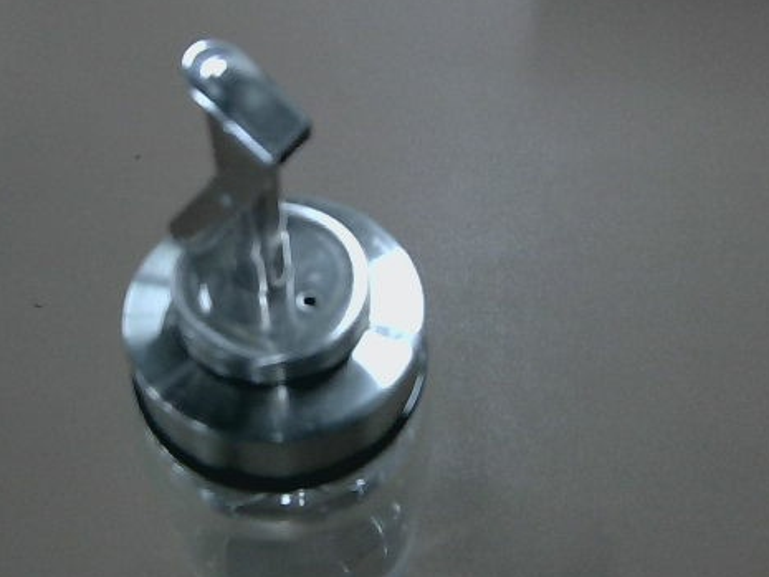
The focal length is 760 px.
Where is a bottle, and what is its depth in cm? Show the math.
Position in the image: (275, 313)
Endpoints: (126, 345), (424, 345)
Apparent size = 424 - 126 = 298 px
Physical size ≈ 4.7 cm
Distance = focal length * physical size / apparent size = 760 * 4.7 / 298 = 12.0 cm
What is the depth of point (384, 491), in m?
0.138
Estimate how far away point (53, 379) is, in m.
0.308
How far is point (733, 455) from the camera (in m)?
0.276
